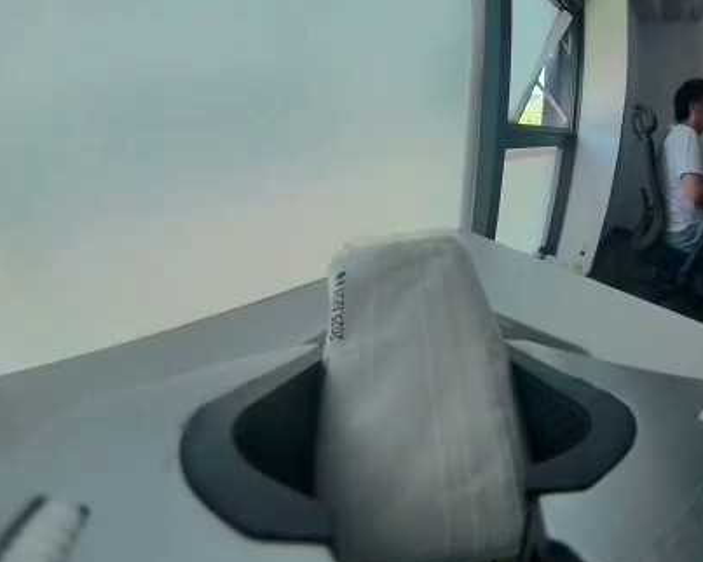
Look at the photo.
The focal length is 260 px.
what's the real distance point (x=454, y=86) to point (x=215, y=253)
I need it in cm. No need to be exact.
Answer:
I get 81 centimeters.
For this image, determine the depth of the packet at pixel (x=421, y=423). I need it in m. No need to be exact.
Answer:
The camera is 0.08 meters from the packet at pixel (x=421, y=423).
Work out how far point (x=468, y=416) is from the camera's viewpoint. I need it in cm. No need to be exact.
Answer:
The depth is 7 centimeters.
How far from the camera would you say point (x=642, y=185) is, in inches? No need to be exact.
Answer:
Around 30 inches.
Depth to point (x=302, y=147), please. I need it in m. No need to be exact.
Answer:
Around 0.54 meters.
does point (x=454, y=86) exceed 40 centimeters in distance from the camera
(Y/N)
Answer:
Y
